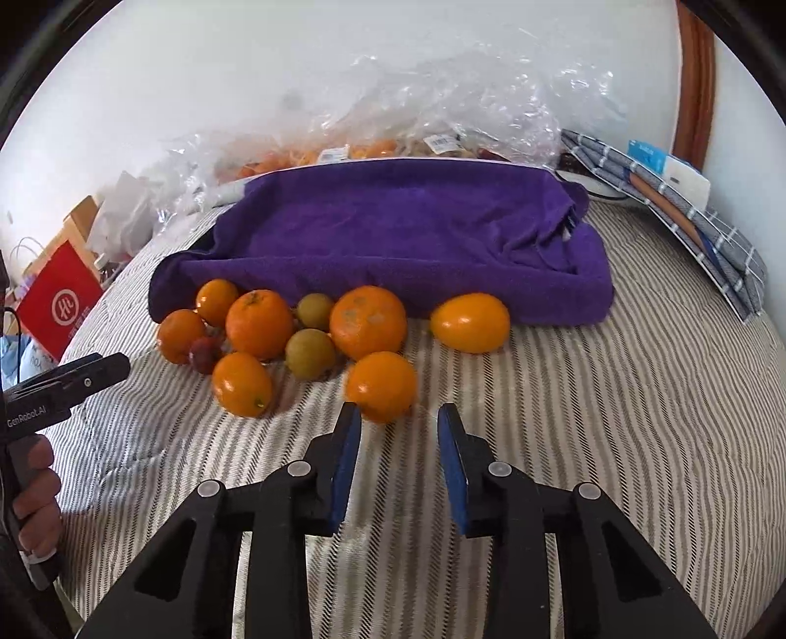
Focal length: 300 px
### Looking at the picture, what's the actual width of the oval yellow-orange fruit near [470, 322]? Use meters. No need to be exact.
0.04m.

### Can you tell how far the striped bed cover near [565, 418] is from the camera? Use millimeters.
130mm.

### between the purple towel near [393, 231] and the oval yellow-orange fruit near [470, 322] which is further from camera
The purple towel.

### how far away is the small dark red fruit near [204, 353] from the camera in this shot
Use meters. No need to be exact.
0.16m.

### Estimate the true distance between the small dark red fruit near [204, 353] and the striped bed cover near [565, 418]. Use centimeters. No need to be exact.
21cm.

